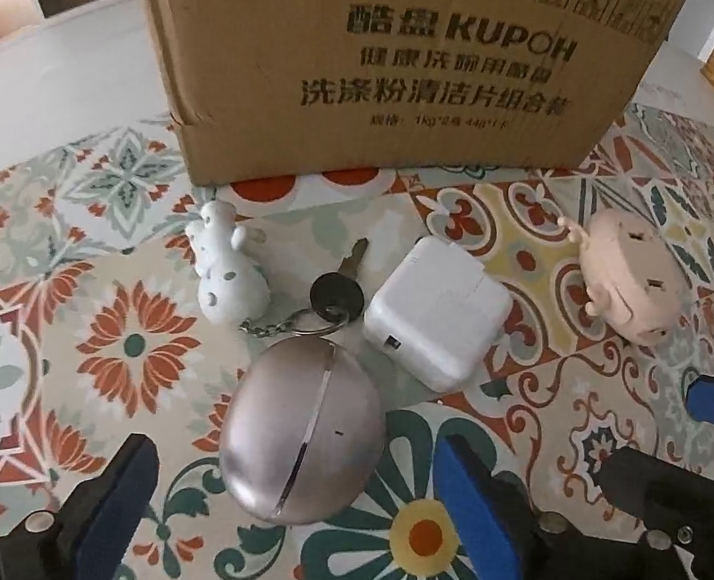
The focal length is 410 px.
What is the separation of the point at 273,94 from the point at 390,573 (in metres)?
0.18

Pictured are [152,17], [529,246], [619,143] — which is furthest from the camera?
[619,143]

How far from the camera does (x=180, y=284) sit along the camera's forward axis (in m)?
0.16

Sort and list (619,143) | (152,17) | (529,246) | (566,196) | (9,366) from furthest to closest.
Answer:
1. (619,143)
2. (566,196)
3. (529,246)
4. (9,366)
5. (152,17)

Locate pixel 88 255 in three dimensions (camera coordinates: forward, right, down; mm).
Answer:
(163, -124, -19)

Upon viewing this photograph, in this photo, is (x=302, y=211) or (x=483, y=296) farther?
(x=302, y=211)

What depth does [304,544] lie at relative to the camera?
122 millimetres

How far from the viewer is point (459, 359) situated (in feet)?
0.44

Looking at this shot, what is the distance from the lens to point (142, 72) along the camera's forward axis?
0.24 meters

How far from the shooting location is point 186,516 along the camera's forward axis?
0.12 m

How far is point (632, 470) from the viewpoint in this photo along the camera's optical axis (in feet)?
0.29

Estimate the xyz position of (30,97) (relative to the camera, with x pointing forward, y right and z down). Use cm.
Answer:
(22.3, -24.6, -16.3)

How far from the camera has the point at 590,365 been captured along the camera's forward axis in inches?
6.70

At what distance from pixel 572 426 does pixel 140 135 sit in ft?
0.88

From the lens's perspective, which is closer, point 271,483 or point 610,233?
point 271,483

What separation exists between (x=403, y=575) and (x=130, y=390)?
124mm

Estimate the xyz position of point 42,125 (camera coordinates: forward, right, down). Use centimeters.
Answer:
(20.6, -20.9, -12.2)

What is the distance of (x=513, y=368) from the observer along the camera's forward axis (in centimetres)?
16.4

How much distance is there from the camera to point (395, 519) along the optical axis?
0.13 meters

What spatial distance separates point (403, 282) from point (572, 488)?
11.4 centimetres

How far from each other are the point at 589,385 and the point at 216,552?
171mm

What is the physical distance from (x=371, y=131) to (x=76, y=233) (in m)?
0.15

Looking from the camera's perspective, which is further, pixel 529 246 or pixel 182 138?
pixel 529 246
